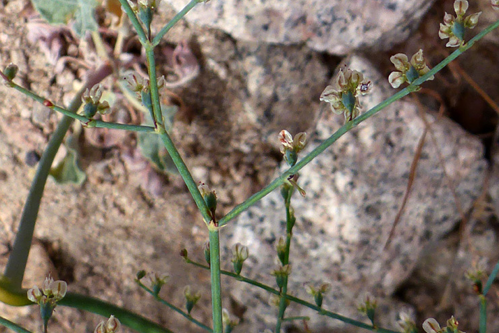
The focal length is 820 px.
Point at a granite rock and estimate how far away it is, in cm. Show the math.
Location: (364, 204)
Edges: (237, 329), (460, 128)
Apparent size = √((460 - 237)² + (329 - 128)²) = 300 px
True size ≈ 9.7 cm
Depth = focal length · true size / apparent size = 820 · 9.7 / 300 = 26.5 cm
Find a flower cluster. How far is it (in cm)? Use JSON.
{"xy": [47, 297], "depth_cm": 17.5}
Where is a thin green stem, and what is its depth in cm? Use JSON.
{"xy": [373, 110], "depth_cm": 16.3}
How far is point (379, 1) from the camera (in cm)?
25.2
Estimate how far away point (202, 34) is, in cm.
26.5
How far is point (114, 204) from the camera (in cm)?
26.9
